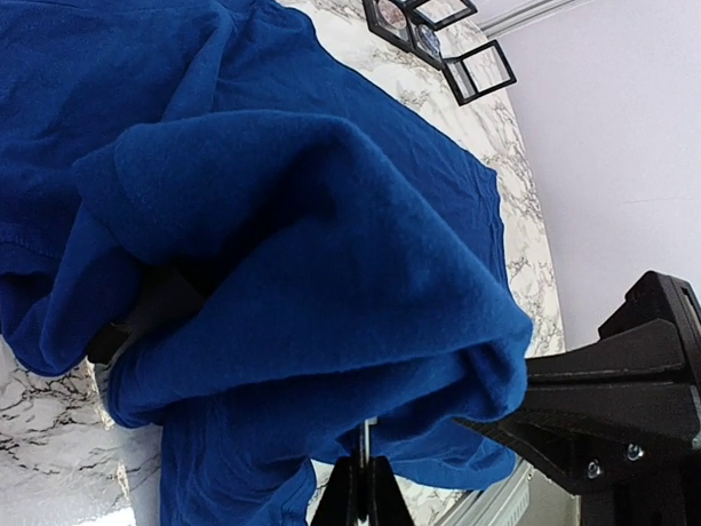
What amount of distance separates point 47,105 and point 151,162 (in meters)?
0.126

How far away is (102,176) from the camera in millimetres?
78

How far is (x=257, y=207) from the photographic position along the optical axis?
0.302 ft

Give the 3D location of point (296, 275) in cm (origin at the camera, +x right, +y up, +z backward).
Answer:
(-1.2, -0.3, -8.3)

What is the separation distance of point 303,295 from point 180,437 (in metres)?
0.103

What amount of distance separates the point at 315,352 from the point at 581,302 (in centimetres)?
75.7

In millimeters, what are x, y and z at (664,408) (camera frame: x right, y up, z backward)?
(91, -42, -80)

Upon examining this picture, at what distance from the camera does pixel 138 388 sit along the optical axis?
121 millimetres

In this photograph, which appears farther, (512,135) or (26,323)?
(512,135)

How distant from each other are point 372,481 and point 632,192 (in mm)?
751

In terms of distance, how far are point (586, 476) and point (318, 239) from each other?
0.123 metres

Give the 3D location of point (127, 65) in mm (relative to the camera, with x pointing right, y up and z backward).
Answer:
(-121, 107, -167)

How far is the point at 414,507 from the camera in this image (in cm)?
26.9

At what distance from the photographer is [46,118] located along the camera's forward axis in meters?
0.134

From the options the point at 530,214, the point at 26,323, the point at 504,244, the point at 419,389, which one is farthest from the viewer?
the point at 530,214

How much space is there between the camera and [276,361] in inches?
3.22

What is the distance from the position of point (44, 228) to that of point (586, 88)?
83.8 cm

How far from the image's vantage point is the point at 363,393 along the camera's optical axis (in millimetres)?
78

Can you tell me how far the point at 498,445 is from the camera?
37.2cm

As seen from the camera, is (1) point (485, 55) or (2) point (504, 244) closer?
(2) point (504, 244)

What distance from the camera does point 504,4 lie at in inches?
24.94

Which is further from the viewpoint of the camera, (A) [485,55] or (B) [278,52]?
(A) [485,55]

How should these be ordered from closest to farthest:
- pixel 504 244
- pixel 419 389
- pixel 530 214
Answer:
pixel 419 389 < pixel 504 244 < pixel 530 214
